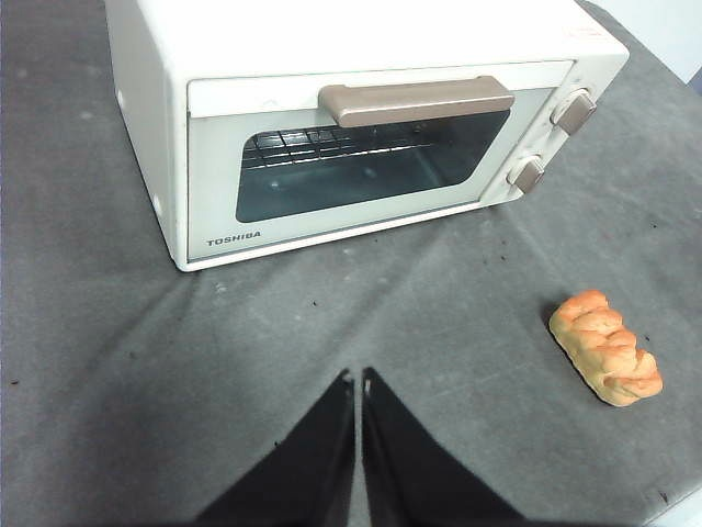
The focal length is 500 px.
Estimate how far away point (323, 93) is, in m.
0.289
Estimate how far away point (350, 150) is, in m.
0.487
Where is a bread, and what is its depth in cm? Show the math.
Position in the image: (620, 372)
Edge pixels: (579, 372), (631, 331)
Size in the image = sqrt((631 - 579)^2 + (372 - 331)^2) = 66 px
Physical size ≈ 5.6 cm
Distance = focal length * physical size / size in the image = 500 * 5.6 / 66 = 42.4 cm
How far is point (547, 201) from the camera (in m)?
0.601
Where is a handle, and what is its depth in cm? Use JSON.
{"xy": [364, 104], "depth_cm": 28.5}
